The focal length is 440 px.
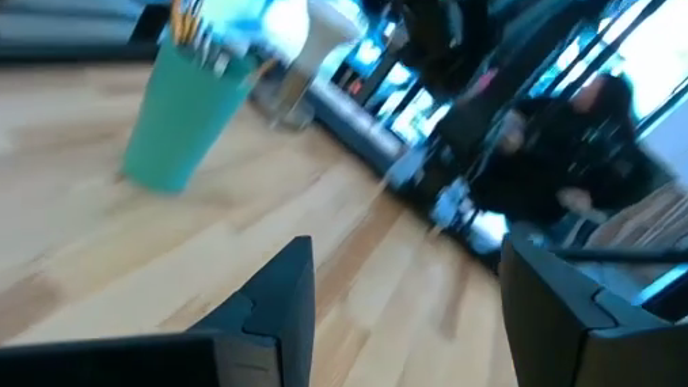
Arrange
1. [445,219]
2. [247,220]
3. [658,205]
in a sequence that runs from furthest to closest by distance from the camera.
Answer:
1. [658,205]
2. [445,219]
3. [247,220]

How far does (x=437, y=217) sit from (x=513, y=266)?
0.596 m

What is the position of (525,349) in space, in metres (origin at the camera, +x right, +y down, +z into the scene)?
(0.036, 0.031, 0.086)

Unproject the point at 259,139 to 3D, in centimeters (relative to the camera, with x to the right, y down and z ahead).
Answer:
(-10.9, -7.1, 57.9)

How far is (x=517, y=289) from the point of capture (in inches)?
3.61

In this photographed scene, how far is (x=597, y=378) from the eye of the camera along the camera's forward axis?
0.196 feet

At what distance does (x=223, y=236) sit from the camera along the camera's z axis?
40.9 centimetres

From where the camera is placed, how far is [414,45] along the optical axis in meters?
0.417

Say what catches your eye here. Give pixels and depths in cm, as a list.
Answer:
- teal cup (181,113): 35.4 cm

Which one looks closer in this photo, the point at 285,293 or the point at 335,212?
the point at 285,293

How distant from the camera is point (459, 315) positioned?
0.542 metres

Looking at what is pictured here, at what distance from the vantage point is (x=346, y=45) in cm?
58.3

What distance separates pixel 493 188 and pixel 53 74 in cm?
183.5

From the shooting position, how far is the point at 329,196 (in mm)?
573

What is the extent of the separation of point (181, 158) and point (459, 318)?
0.370m

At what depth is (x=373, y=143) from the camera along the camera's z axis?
74.3 centimetres

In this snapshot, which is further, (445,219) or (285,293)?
(445,219)

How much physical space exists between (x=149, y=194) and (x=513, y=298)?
365mm
